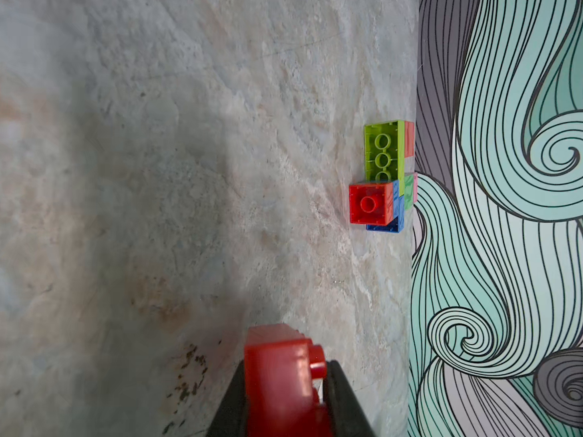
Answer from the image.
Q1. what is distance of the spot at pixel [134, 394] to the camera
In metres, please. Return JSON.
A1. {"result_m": 0.09}

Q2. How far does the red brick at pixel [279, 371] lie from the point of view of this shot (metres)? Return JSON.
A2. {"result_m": 0.07}

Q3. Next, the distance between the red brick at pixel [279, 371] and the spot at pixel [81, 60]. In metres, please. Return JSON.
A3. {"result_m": 0.10}

